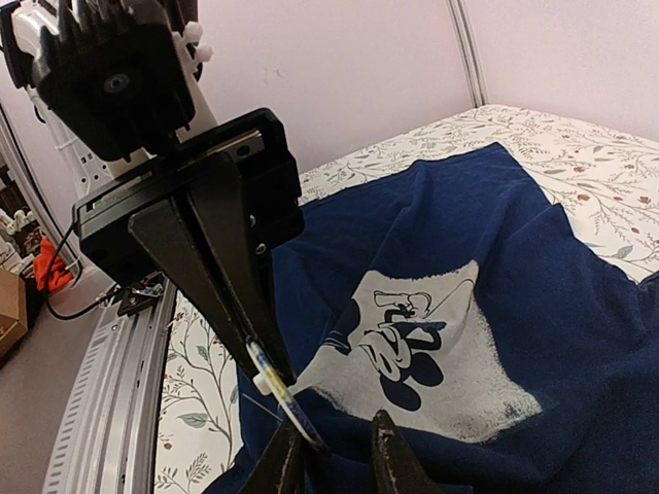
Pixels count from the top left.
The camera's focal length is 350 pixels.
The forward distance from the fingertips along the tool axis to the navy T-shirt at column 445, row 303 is 15.5 centimetres.
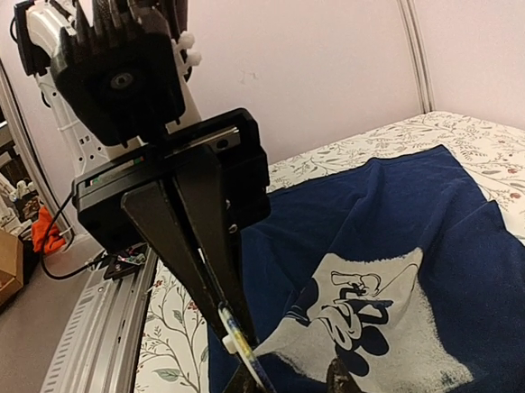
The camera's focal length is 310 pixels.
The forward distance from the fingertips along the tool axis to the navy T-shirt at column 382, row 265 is 17.6 centimetres.
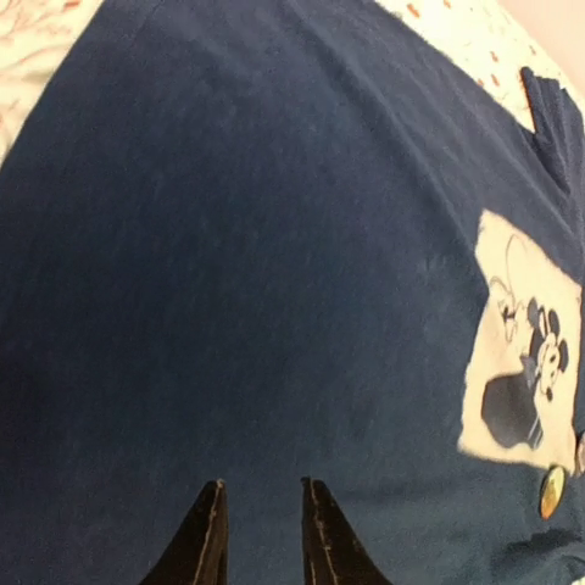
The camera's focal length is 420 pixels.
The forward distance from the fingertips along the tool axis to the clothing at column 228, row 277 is 9.3 centimetres.
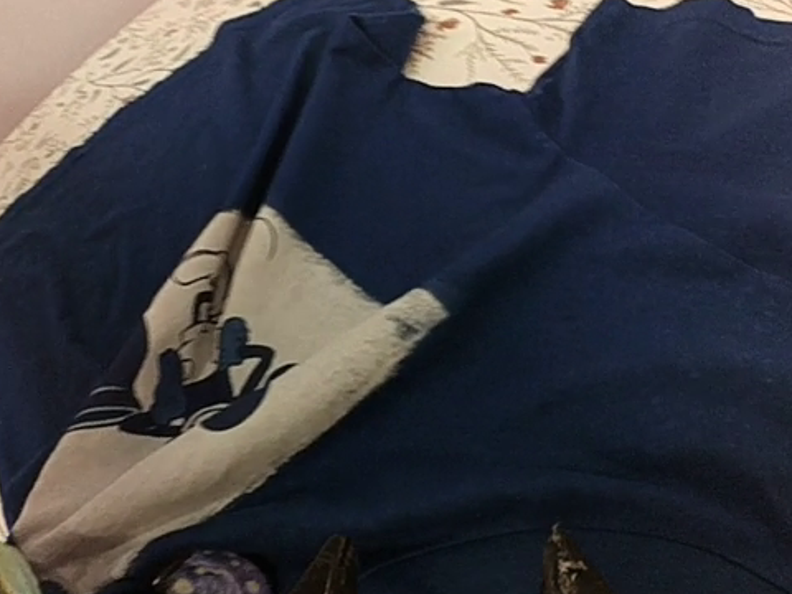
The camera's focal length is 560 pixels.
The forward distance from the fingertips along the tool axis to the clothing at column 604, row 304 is 11.7 centimetres.
